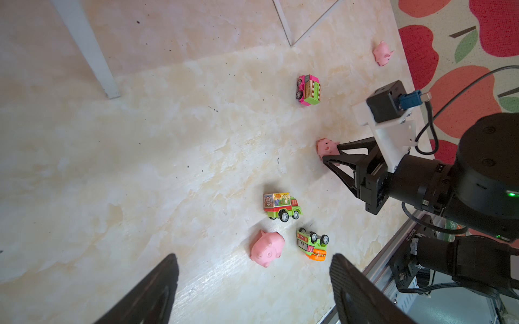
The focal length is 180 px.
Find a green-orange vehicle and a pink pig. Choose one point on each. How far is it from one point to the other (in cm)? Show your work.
Green-orange vehicle: pixel (282, 207), depth: about 25.1 cm
Pink pig: pixel (265, 251), depth: about 23.4 cm
Gap across the image: about 5.4 cm
Depth gap = 25.1 - 23.4 = 1.7 cm
Total distance = sqrt(gap across the image^2 + depth gap^2) = sqrt(5.4^2 + 1.7^2) = 5.7 cm
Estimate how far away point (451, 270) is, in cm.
35.7
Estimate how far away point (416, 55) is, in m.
0.545
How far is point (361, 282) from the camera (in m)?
0.071
